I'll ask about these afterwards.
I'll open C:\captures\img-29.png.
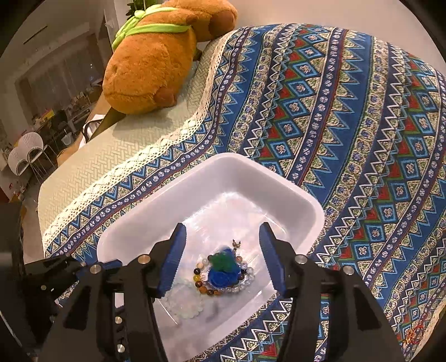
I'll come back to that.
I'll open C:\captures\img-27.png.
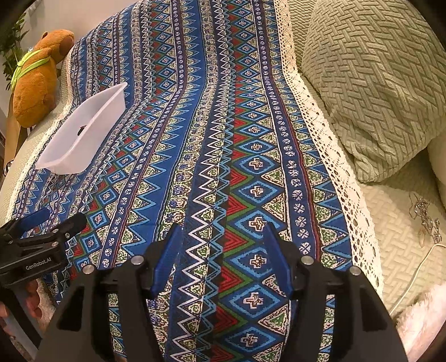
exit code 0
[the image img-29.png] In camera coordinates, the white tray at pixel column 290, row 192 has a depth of 0.227 m.
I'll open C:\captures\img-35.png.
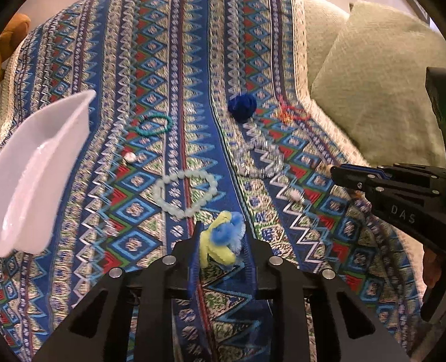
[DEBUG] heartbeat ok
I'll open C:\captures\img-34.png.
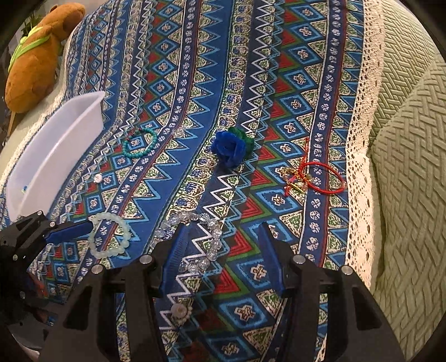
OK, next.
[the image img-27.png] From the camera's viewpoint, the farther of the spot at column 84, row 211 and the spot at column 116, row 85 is the spot at column 116, row 85.
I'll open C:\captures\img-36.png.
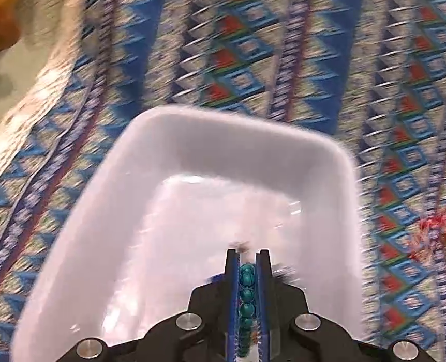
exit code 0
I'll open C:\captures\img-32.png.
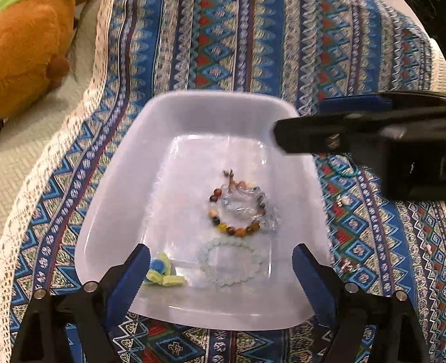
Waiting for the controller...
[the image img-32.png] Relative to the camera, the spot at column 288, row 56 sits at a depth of 0.271 m.
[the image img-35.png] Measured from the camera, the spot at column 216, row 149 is 0.217 m away.
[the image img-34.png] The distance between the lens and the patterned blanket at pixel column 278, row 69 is 0.176 m.
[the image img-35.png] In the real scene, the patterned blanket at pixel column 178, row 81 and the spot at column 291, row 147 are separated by 0.226 m, point to point.
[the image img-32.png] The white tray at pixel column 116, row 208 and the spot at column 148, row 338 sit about 0.135 m from each other.
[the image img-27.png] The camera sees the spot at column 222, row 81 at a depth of 0.361 m.
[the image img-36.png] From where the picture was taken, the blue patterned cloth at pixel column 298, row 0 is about 0.282 m away.
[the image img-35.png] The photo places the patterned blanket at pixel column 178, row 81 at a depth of 0.281 m.
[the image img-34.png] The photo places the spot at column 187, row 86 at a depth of 0.224 m.
